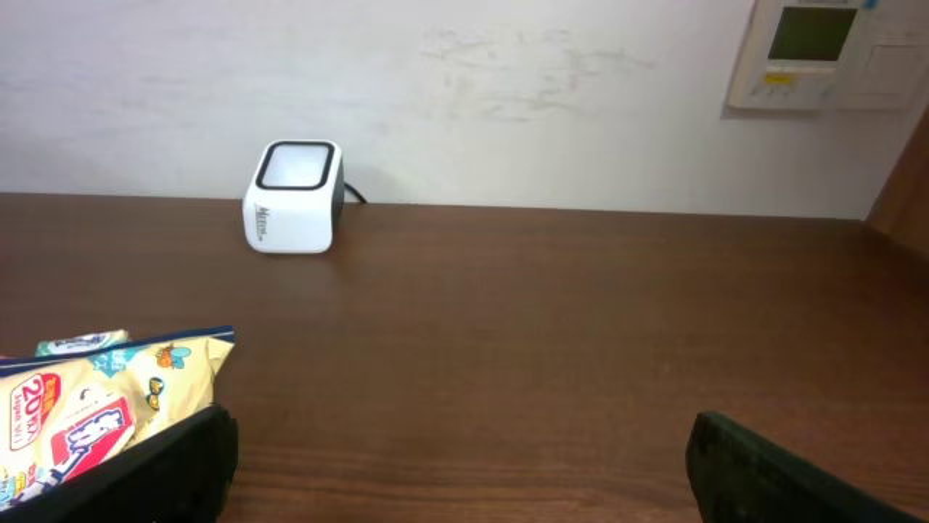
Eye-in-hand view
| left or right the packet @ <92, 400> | left |
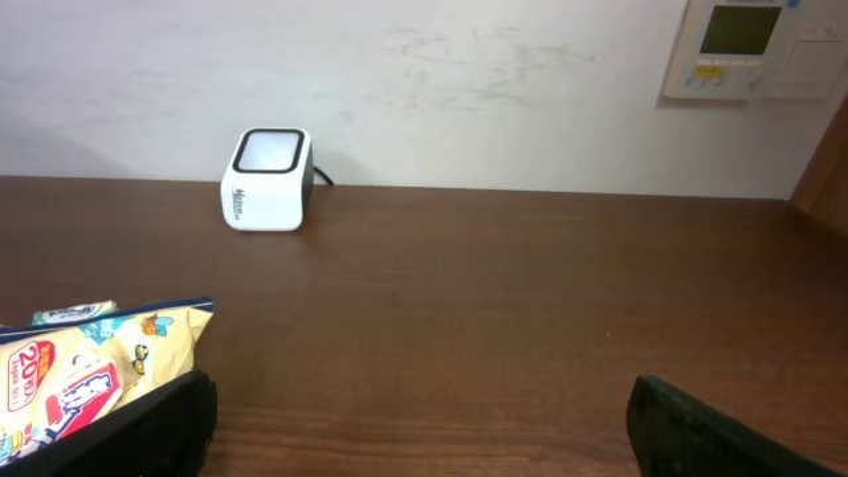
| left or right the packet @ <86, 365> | left |
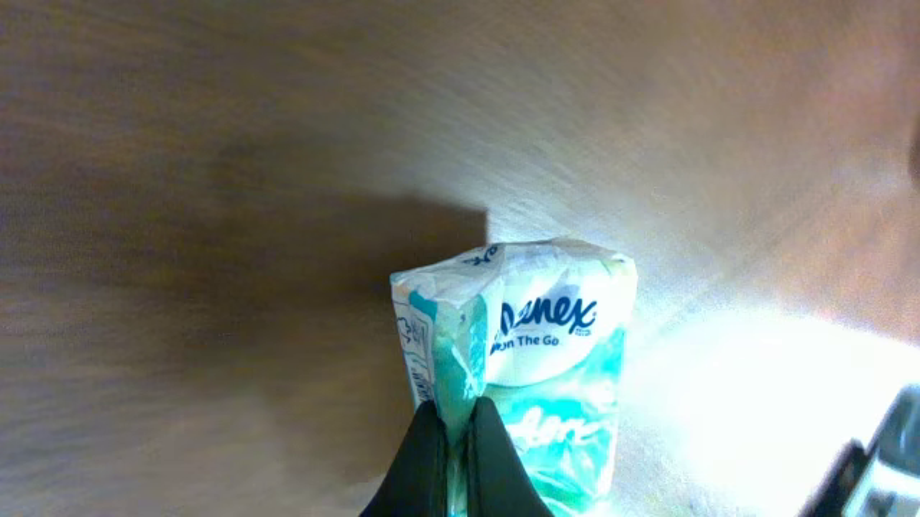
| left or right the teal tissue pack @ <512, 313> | right |
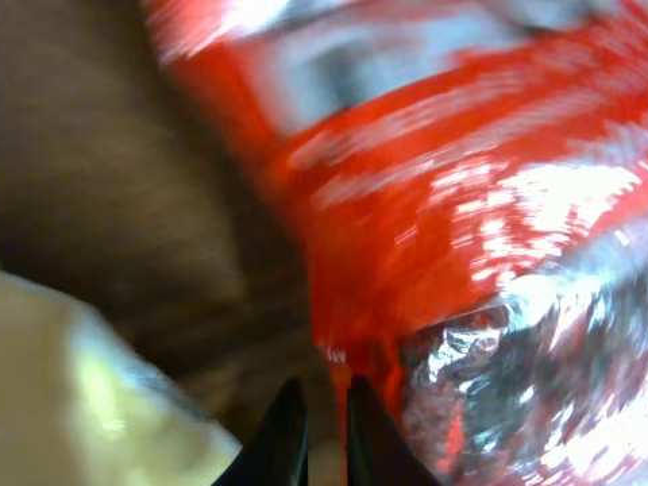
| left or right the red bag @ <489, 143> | right |
